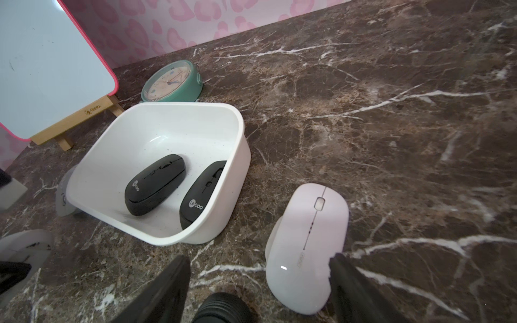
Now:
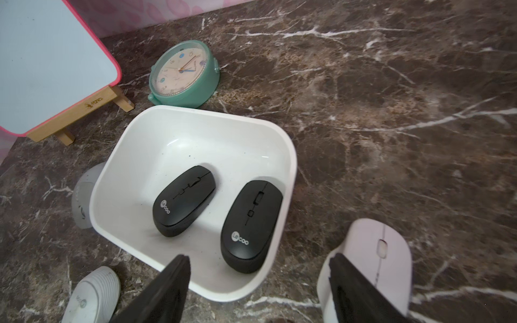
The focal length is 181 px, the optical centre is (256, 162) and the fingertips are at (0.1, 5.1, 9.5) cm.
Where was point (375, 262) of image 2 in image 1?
[312, 214]
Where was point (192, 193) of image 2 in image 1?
[162, 175]
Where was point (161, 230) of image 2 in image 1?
[130, 208]
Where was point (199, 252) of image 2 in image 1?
[163, 227]
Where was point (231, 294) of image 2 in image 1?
[172, 237]
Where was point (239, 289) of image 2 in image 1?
[180, 232]
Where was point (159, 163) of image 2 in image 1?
[140, 157]
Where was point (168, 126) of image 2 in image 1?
[149, 122]
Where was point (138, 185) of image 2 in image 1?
[118, 176]
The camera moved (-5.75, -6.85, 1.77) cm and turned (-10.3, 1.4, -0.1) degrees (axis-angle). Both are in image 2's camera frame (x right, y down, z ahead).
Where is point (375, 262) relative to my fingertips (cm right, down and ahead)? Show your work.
Same point in image 1: (312, 214)
Lens distortion: small
With the camera's turn undone = (312, 214) rotated by (10.3, -1.4, 0.1) degrees = (305, 180)
Parallax in y = 180 - 262 = -82 px
Pixels from centre = 180 - 162 = 18 px
Depth = (focal length * move down - pixels from centre * move ahead) / parallax = (181 * (-6.85) - 18 * 1.77) / (-82) = (-1239.85 - 31.86) / (-82) = -1271.71 / (-82) = 15.5 cm
Right of the camera ~ 10.2 cm
Down from the camera ~ 8.1 cm
From the fingertips = (right, down, depth) - fingertips = (10.2, 8.1, 15.5) - (0.1, 5.1, 9.5) = (10.1, 3.0, 6.0) cm
Between the fingers? no
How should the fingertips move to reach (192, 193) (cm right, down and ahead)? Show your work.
Same point in image 1: (162, 175)
Lens distortion: small
With the camera's turn undone = (162, 175) rotated by (10.3, -1.4, 0.1) degrees = (156, 142)
Parallax in y = 142 - 193 = -51 px
Pixels from centre = 142 - 162 = -20 px
Depth = (focal length * move down - pixels from centre * move ahead) / parallax = (181 * (-6.85) - (-20) * 1.77) / (-51) = (-1239.85 - (-35.4)) / (-51) = -1204.45 / (-51) = 23.6 cm
Right of the camera = (x - centre x) * depth / focal length = (192 - 256) * 23.6 / 181 = -8.3 cm
Down from the camera = (y - centre y) * depth / focal length = (193 - 162) * 23.6 / 181 = 4.0 cm
From the fingertips = (right, down, depth) - fingertips = (-8.3, 4.0, 23.6) - (0.1, 5.1, 9.5) = (-8.4, -1.1, 14.1) cm
Between the fingers? no
